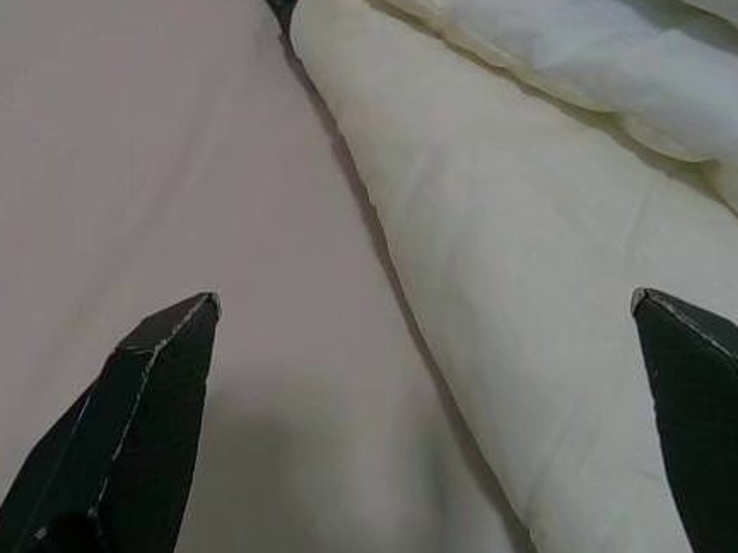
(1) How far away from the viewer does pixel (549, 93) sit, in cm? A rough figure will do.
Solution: The camera is 25 cm from pixel (549, 93).
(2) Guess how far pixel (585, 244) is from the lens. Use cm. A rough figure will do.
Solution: Roughly 22 cm from the viewpoint.
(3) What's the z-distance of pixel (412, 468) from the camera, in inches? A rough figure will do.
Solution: 9 in or so.
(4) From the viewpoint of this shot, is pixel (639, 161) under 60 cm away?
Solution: Yes
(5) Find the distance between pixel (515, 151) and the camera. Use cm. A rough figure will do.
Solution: 24 cm or so.
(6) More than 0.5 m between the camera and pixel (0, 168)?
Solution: No
